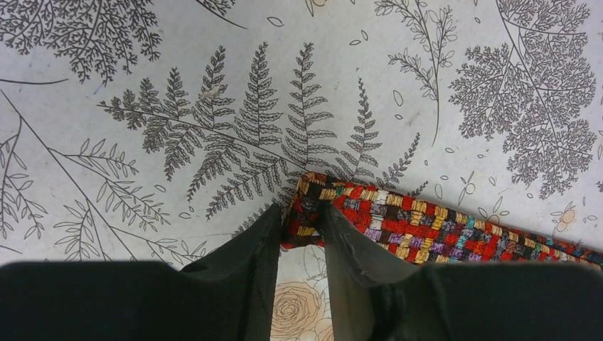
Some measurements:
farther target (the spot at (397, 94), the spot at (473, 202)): the spot at (473, 202)
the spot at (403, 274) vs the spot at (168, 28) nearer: the spot at (403, 274)
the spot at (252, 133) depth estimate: 13.9 cm
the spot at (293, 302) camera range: 17.1 cm
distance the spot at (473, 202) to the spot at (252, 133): 13.4 cm
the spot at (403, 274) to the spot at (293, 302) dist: 11.7 cm
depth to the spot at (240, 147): 13.9 cm
